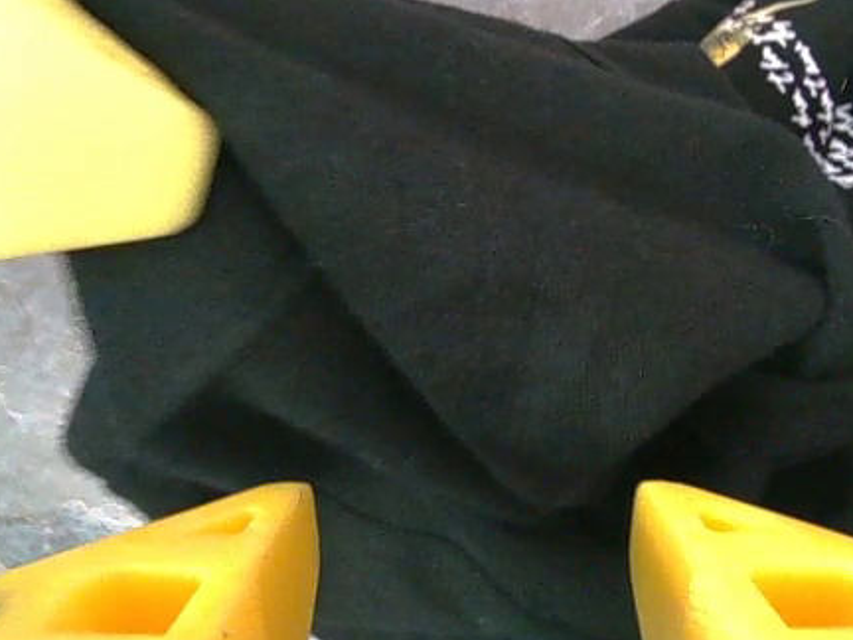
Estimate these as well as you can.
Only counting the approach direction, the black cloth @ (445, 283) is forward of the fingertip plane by 0.5 in.
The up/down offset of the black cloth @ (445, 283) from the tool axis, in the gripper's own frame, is 1.0 in up.
